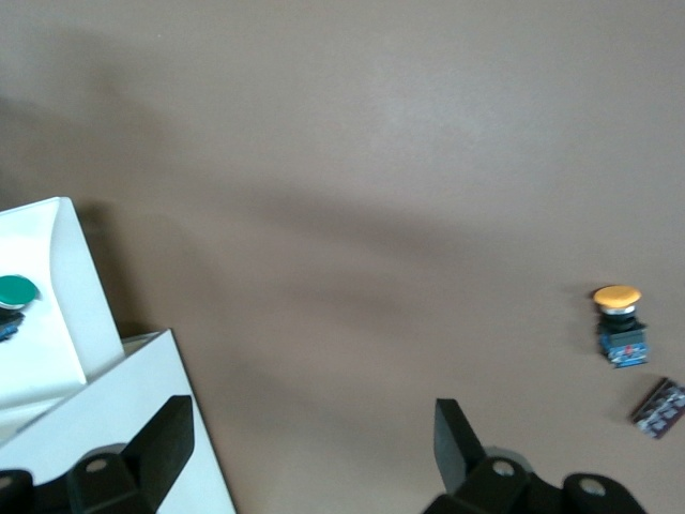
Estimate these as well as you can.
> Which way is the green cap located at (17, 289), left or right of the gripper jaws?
Looks like left.
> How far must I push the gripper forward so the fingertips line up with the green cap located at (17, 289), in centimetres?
About 27.0 cm along the axis.
